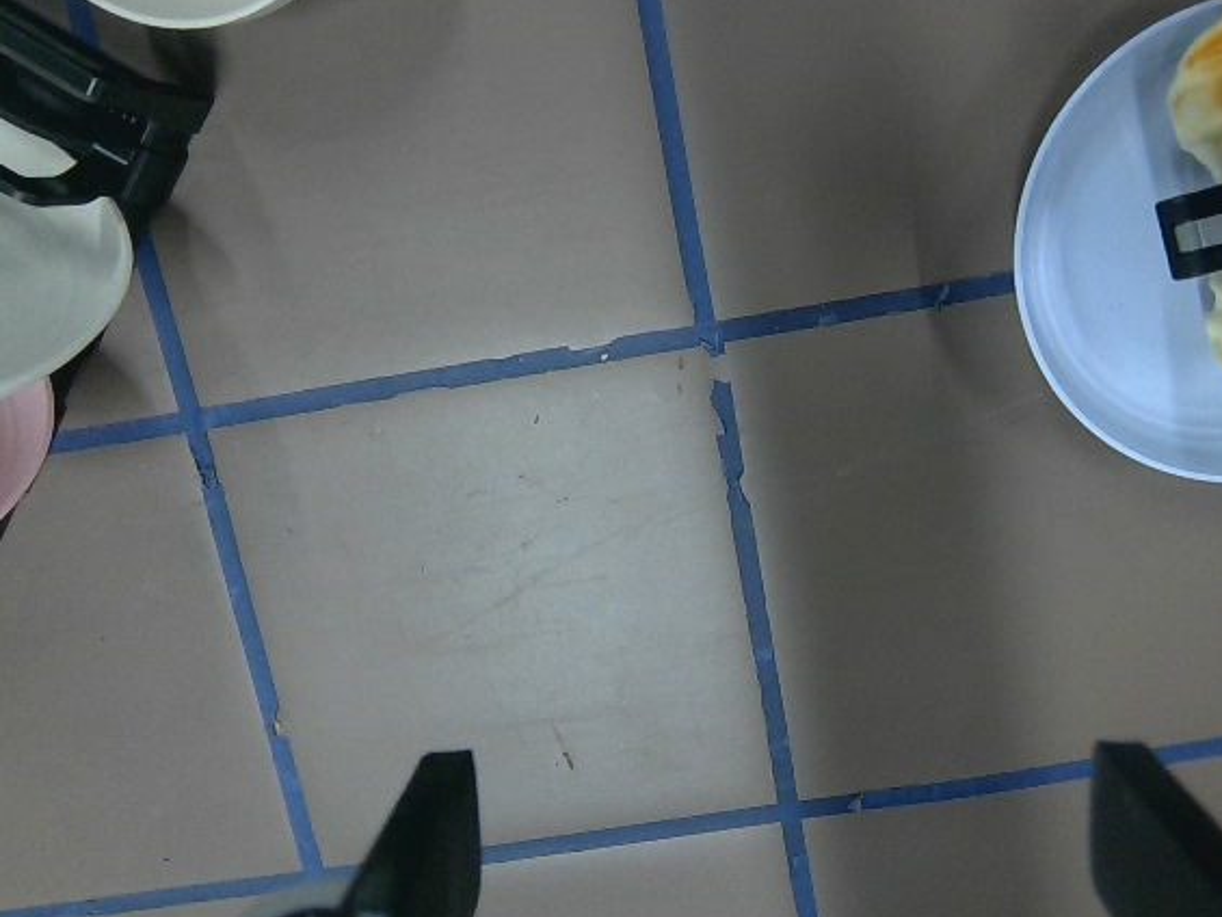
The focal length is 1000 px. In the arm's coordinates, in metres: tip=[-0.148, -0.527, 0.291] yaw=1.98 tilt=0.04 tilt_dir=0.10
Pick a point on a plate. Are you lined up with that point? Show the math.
Plate: pixel (1117, 329)
Going straight down, the gripper lands at: (737, 437)
Offset right in the image ≈ 0.166 m
Offset up in the image ≈ 0.047 m
Image right, in the arm's axes = (cos(yaw), sin(yaw)) = (cos(1.98), sin(1.98)) = (-0.398, 0.917)
Image up, in the arm's axes = (-sin(yaw), cos(yaw)) = (-0.917, -0.398)
Move = offset right × image right + offset up × image up = 0.166 × (-0.398, 0.917) + 0.047 × (-0.917, -0.398) = (-0.109, 0.134) m
New position = tip + move = (-0.148, -0.527) + (-0.109, 0.134) = (-0.257, -0.393) m
Distance to move = √((-0.109)² + 0.134²) = 0.173 m
Lined up (within 0.02 m)? 0.173 ≥ 0.02, so no
